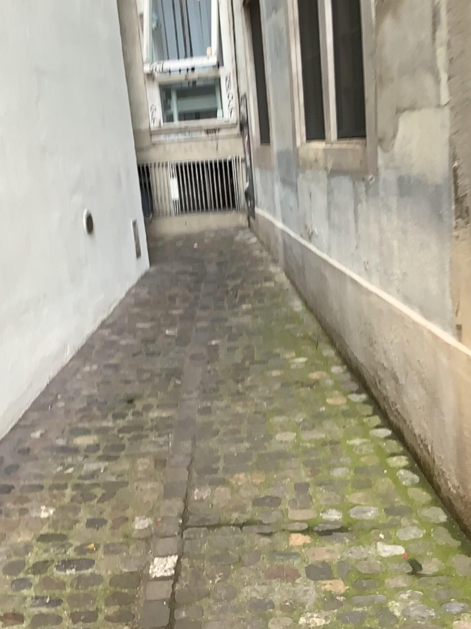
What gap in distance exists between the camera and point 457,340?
2173 millimetres

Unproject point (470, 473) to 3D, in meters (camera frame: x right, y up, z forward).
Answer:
(0.74, -0.50, 2.15)

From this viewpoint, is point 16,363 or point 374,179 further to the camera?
point 16,363

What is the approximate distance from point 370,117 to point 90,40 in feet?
9.34

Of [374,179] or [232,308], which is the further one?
[232,308]

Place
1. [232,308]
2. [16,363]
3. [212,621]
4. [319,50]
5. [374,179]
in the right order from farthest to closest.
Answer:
[232,308], [319,50], [16,363], [374,179], [212,621]

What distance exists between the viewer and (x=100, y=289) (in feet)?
15.3

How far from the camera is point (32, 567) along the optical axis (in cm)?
224

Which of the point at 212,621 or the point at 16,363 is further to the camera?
the point at 16,363

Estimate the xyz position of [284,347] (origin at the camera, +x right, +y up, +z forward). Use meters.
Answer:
(0.27, -0.18, 3.87)

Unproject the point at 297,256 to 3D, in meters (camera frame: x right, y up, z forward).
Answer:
(0.43, 0.40, 4.77)

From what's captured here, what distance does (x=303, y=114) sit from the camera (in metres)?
4.27

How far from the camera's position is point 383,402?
3056 mm

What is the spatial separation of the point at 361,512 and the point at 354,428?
23.4 inches

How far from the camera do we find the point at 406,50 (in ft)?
7.45

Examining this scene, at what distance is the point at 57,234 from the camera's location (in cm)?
395

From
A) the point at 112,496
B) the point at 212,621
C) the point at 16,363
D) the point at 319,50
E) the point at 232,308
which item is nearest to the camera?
the point at 212,621

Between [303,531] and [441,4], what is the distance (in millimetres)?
1686

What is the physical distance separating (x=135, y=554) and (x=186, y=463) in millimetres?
566

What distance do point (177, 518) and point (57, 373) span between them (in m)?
1.57

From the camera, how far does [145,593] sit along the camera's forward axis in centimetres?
210

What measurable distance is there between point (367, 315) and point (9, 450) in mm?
1673

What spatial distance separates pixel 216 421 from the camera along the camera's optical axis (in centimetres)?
310
